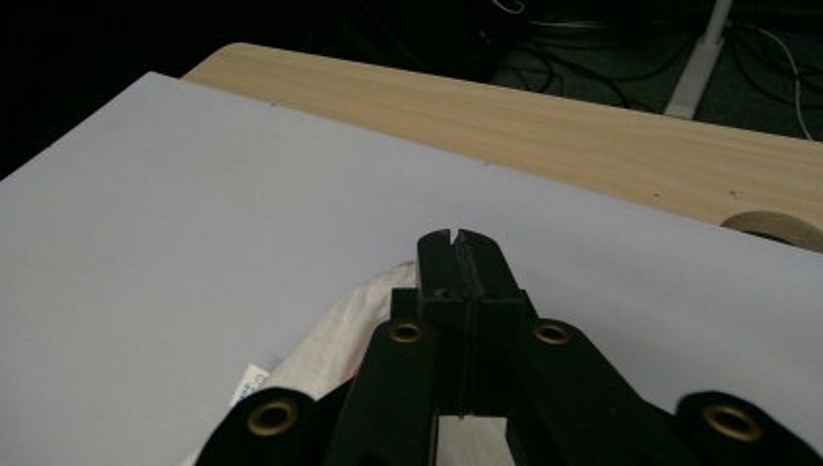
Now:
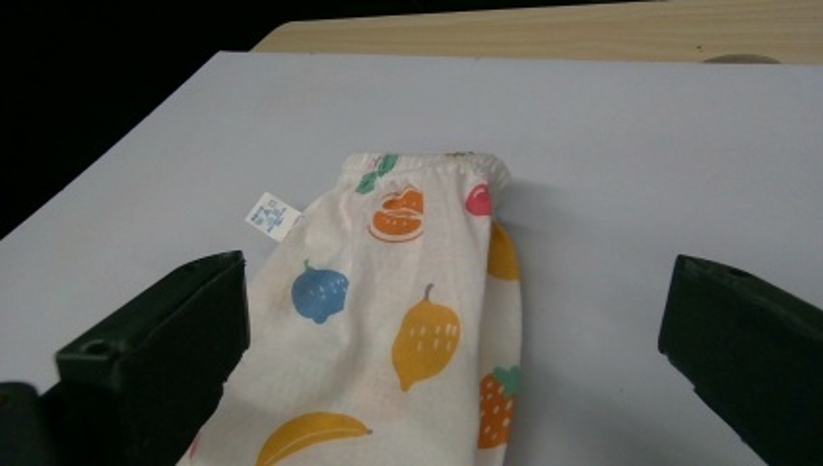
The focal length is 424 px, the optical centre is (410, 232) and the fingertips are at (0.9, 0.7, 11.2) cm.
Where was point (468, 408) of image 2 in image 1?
out of view
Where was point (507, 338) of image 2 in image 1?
out of view
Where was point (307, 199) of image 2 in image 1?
[280, 351]
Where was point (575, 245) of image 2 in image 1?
out of view
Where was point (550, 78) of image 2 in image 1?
[581, 216]
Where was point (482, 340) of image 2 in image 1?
out of view
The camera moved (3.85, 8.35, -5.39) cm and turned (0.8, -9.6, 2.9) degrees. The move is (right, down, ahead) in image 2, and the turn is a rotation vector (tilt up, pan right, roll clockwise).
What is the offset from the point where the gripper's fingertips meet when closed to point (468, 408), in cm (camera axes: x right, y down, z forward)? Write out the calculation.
Same point in image 1: out of view, so can't triangulate
Estimated depth ≈ 14.1 cm
Right of the camera = (x − centre x) × depth ÷ focal length = (468 − 410) × 14.1 ÷ 424 = 1.9 cm
Down from the camera = (y − centre y) × depth ÷ focal length = (408 − 232) × 14.1 ÷ 424 = 5.9 cm
From the fingertips = (right, down, depth) − fingertips = (1.9, 5.9, 14.1) − (0.9, 0.7, 11.2) = (1.0, 5.2, 2.9) cm
Between the fingers? no
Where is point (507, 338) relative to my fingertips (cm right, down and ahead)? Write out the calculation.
Same point in image 1: out of view, so can't triangulate
Estimated depth ≈ 15.5 cm
Right of the camera = (x − centre x) × depth ÷ focal length = (507 − 410) × 15.5 ÷ 424 = 3.5 cm
Down from the camera = (y − centre y) × depth ÷ focal length = (338 − 232) × 15.5 ÷ 424 = 3.9 cm
From the fingertips = (right, down, depth) − fingertips = (3.5, 3.9, 15.5) − (0.9, 0.7, 11.2) = (2.6, 3.2, 4.3) cm
Between the fingers? no
